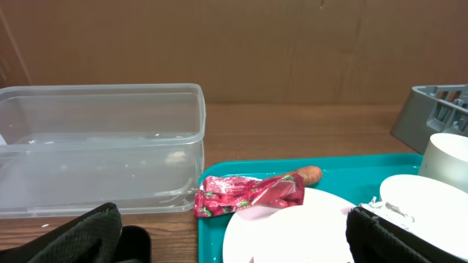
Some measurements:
Input: To get my fingers lined up with the red crinkled wrapper near (227, 194), which way and how far do I move sideways in inches? Reply in plain English.
Output: Estimate: 0.3 inches left.
Input: need to line up on the white plate near (249, 218), how much each way
Give it in inches. Reply in plain English.
Output: 0.7 inches right and 5.6 inches down, roughly.
Input: Robot self-check: advance 10 inches in gripper direction; still short of the white plate near (249, 218)? (yes/no)
Output: no
Input: How far is it, along the gripper's heading, from the fingertips to the red crinkled wrapper near (227, 194) in inches? Reply in plain English.
Output: 5.9 inches or so.
